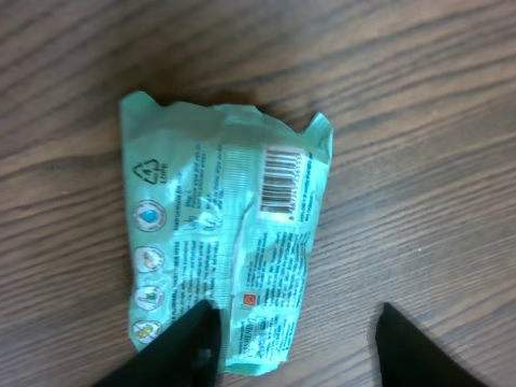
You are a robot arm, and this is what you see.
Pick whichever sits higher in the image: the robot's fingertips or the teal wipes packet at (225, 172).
the teal wipes packet at (225, 172)
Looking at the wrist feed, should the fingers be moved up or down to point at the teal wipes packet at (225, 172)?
up
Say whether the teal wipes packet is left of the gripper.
yes
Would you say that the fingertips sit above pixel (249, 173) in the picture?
no
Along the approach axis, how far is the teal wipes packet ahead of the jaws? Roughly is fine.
around 0.05 m
